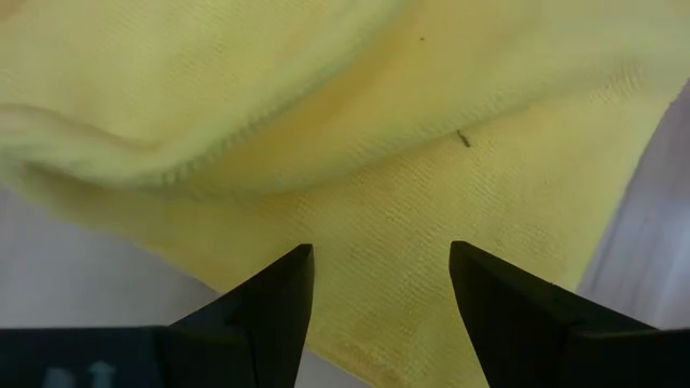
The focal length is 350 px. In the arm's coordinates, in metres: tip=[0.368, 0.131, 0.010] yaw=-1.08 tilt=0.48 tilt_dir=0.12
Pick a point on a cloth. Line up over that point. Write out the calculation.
Cloth: pixel (229, 128)
Spot straight below the gripper: (372, 256)
Gap right in the picture ≈ -0.048 m
Gap up in the picture ≈ 0.042 m
Picture right, in the arm's axes = (cos(yaw), sin(yaw)) = (cos(-1.08), sin(-1.08)) = (0.471, -0.882)
Picture up, in the arm's axes = (-sin(yaw), cos(yaw)) = (0.882, 0.471)
Move = gap right · picture right + gap up · picture up = -0.048 · (0.471, -0.882) + 0.042 · (0.882, 0.471) = (0.014, 0.062) m
Target = tip + move = (0.368, 0.131) + (0.014, 0.062) = (0.382, 0.193) m
Length of the move = √(0.014² + 0.062²) = 0.064 m
Lined up already (within 0.02 m)? 0.064 ≥ 0.02, so no
